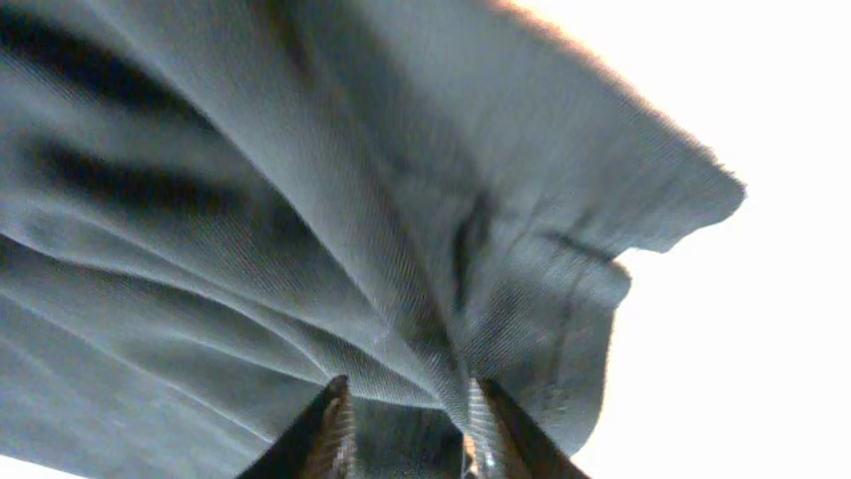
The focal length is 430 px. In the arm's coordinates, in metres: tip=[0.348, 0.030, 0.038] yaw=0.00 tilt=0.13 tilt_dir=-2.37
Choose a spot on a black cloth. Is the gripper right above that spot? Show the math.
Black cloth: pixel (333, 188)
Spot straight below the gripper: (432, 305)
Gap right in the image ≈ -0.026 m
Gap up in the image ≈ 0.034 m
Image right, in the arm's axes = (cos(yaw), sin(yaw)) = (cos(0.00), sin(0.00)) = (1.000, 0.000)
Image up, in the arm's axes = (-sin(yaw), cos(yaw)) = (0.000, 1.000)
Move = gap right * image right + gap up * image up = -0.026 * (1.000, 0.000) + 0.034 * (0.000, 1.000) = (-0.026, 0.034) m
New position = tip + move = (0.348, 0.030) + (-0.026, 0.034) = (0.322, 0.064) m
Distance to move = sqrt((-0.026)^2 + 0.034^2) = 0.043 m
Lined up (within 0.02 m)? 0.043 >= 0.02, so no
